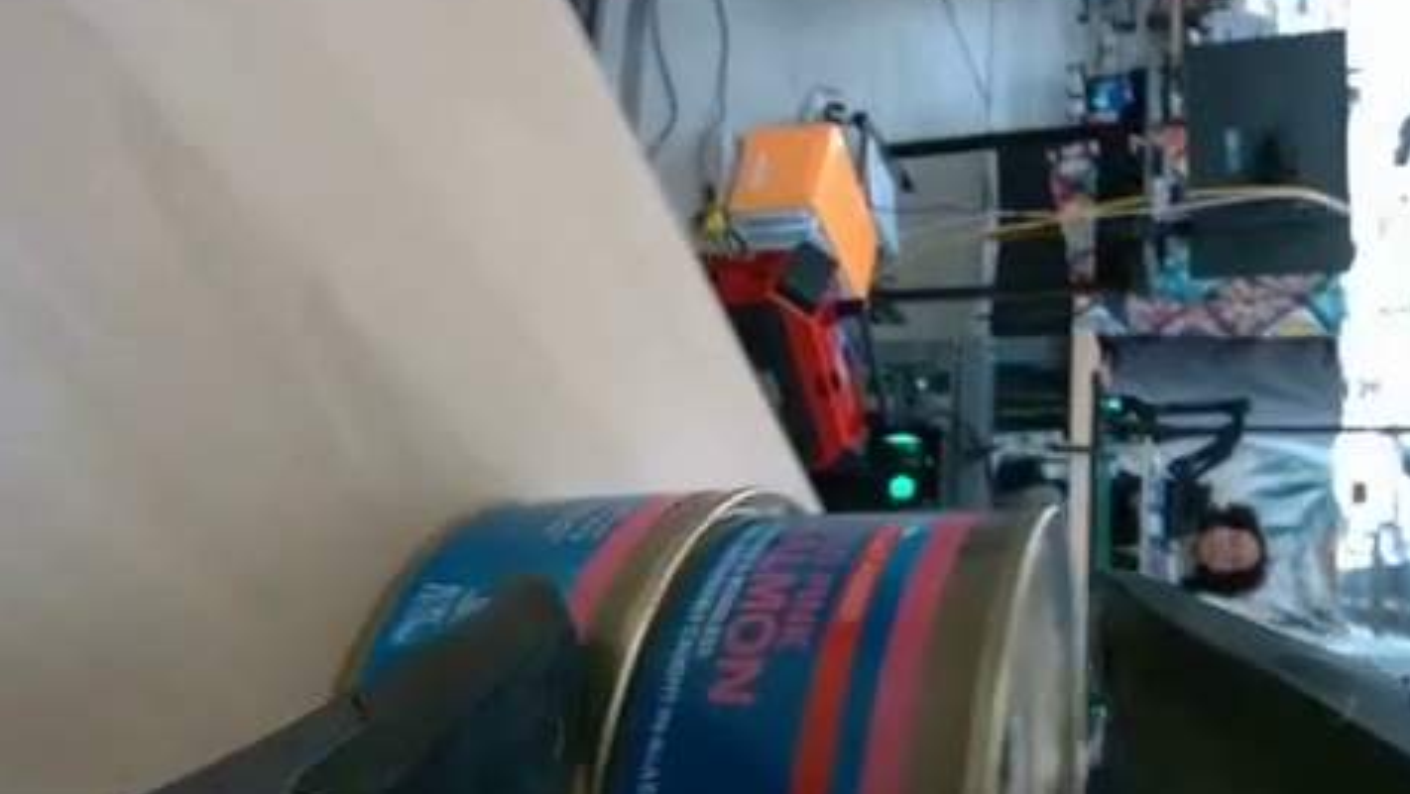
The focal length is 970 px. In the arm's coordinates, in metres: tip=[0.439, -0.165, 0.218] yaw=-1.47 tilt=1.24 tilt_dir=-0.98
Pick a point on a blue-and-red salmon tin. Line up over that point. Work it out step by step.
Blue-and-red salmon tin: pixel (846, 759)
Going straight down, the gripper lands at: (865, 614)
Offset right in the image ≈ -0.012 m
Offset up in the image ≈ -0.014 m
Image right, in the arm's axes = (cos(yaw), sin(yaw)) = (cos(-1.47), sin(-1.47)) = (0.101, -0.995)
Image up, in the arm's axes = (-sin(yaw), cos(yaw)) = (0.995, 0.101)
Move = offset right · image right + offset up · image up = -0.012 · (0.101, -0.995) + (-0.014) · (0.995, 0.101) = (-0.015, 0.011) m
New position = tip + move = (0.439, -0.165) + (-0.015, 0.011) = (0.424, -0.154) m
Distance to move = √((-0.015)² + 0.011²) = 0.019 m
Lined up already (within 0.02 m)? 0.019 < 0.02, so yes
